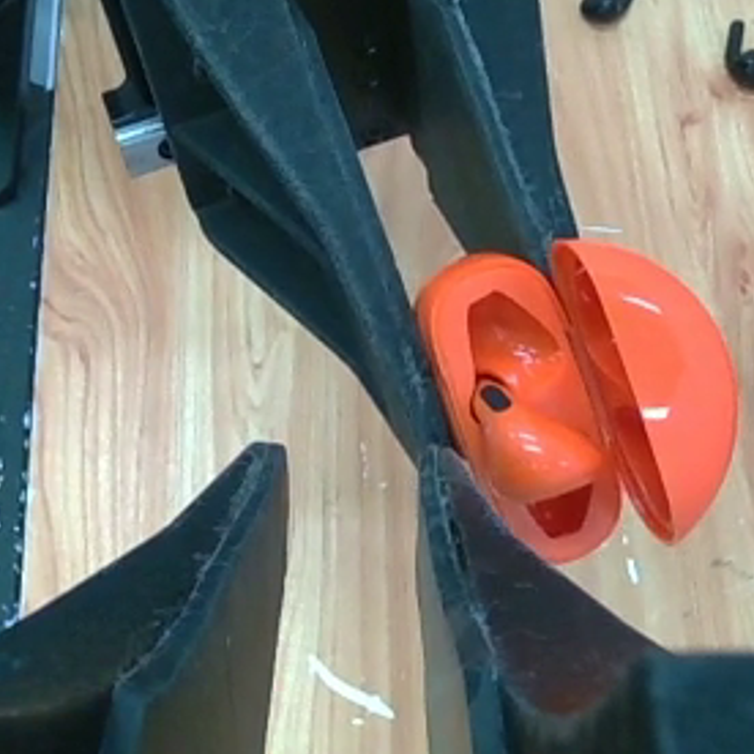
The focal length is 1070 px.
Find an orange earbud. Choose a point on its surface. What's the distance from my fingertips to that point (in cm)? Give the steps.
Where the fingertips would meet: at (350, 474), depth ≈ 14.9 cm
Orange earbud: at (534, 457), depth ≈ 15.4 cm
Forward = object depth − fingertip depth = 15.4 − 14.9 = 0.5 cm
Right of the fingertips ≈ 2.6 cm
Down from the fingertips ≈ -0.2 cm
Distance = √(forward² + right² + down²) = √(0.5² + 2.6² + (-0.2)²) = 2.7 cm
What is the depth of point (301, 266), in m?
0.193
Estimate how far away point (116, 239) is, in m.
0.403
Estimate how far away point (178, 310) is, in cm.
39.6
